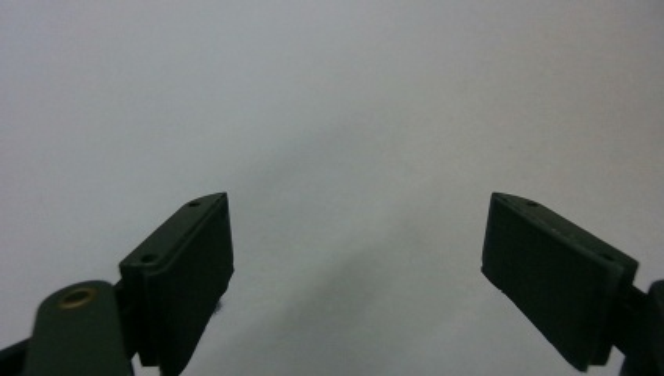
Please compute the straight-line distance between the spot at (x=309, y=61) and the spot at (x=90, y=94).
A) 0.284 m
B) 0.067 m
C) 0.138 m
D) 0.033 m
Answer: C
distance from camera to the spot at (x=520, y=16)?
A) 0.225 m
B) 0.136 m
Answer: A
is the spot at (x=309, y=61) nearer to camera compared to the spot at (x=324, y=148)
A) Yes
B) No
Answer: B
Which sits in front relative to the camera, the spot at (x=454, y=216) or the spot at (x=113, y=350)?
A) the spot at (x=113, y=350)
B) the spot at (x=454, y=216)
Answer: A
Find which of the spot at (x=90, y=94) and the spot at (x=204, y=238) lies farther from the camera.
A) the spot at (x=204, y=238)
B) the spot at (x=90, y=94)
Answer: B
Between the spot at (x=324, y=148) and the spot at (x=113, y=350), what's the distance?
A) 0.546 m
B) 0.221 m
C) 0.348 m
D) 0.141 m
Answer: D
